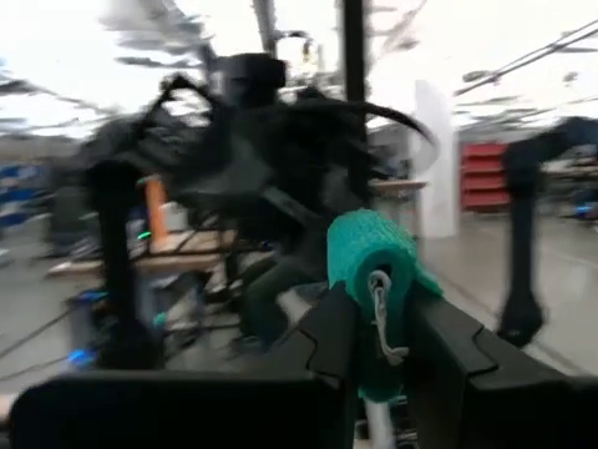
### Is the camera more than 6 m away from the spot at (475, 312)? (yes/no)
no

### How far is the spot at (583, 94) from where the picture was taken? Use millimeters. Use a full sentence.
The spot at (583, 94) lies at roughly 4492 mm from the camera.

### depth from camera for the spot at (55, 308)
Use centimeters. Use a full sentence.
From the lens, the spot at (55, 308) is about 376.2 cm away.

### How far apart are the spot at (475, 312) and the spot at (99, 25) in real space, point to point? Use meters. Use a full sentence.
Measured point to point, the spot at (475, 312) and the spot at (99, 25) are 4.770 m apart.

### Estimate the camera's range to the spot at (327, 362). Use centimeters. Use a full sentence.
From the lens, the spot at (327, 362) is about 6.2 cm away.

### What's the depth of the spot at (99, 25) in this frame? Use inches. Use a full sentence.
Relative to the camera, the spot at (99, 25) sits at a depth of 180.6 in.

